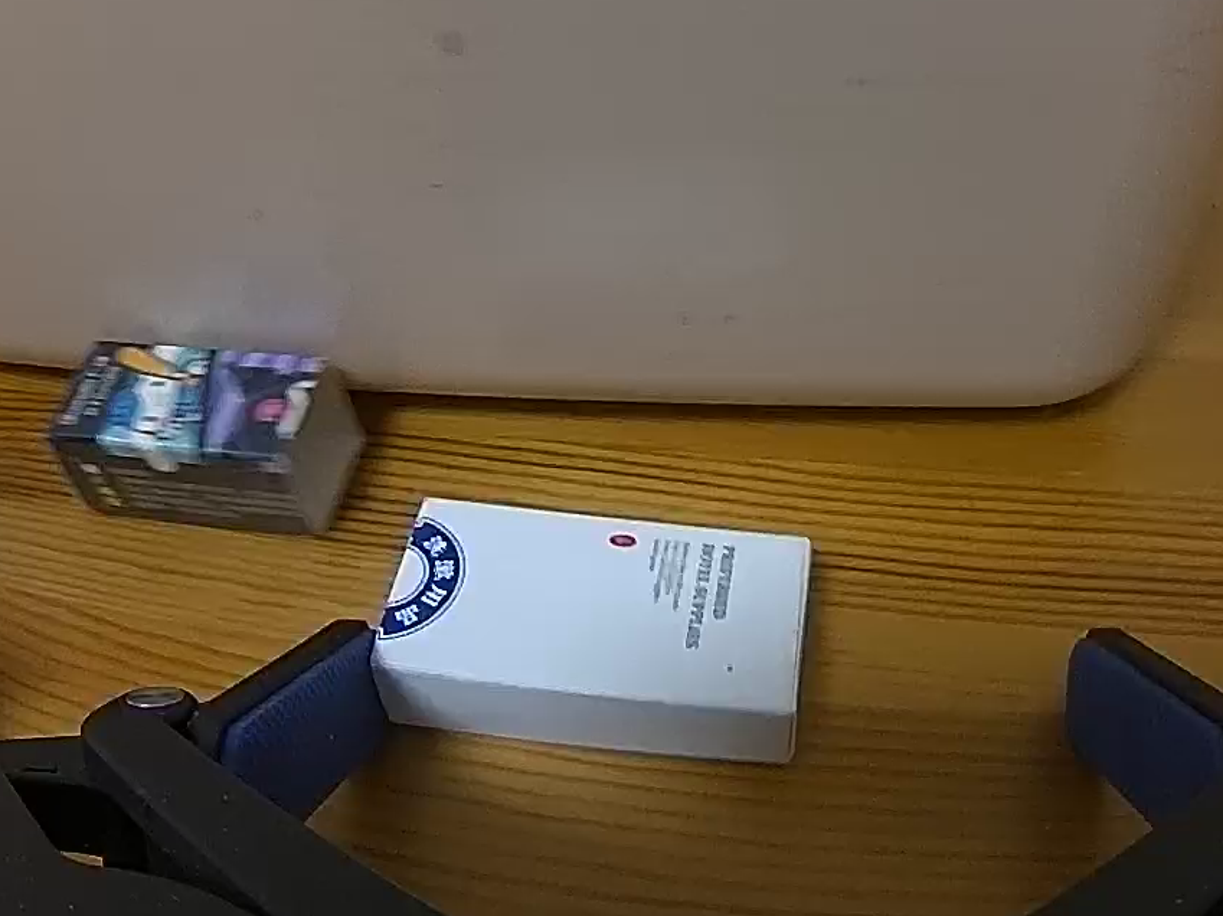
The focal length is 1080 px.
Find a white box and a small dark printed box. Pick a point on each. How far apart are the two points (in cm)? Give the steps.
White box: at (610, 648), depth ≈ 14.0 cm
Small dark printed box: at (206, 439), depth ≈ 15.7 cm
Offset across the image ≈ 7.3 cm
Depth offset = 15.7 - 14.0 = 1.7 cm
Distance = sqrt(offset across the image^2 + depth offset^2) = sqrt(7.3^2 + 1.7^2) = 7.5 cm
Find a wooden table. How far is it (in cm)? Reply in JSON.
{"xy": [1186, 533], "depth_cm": 17.8}
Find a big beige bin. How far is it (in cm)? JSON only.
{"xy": [523, 29], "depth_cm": 12.7}
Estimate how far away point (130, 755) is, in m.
0.08
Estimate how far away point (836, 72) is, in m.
0.13
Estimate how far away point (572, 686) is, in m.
0.14
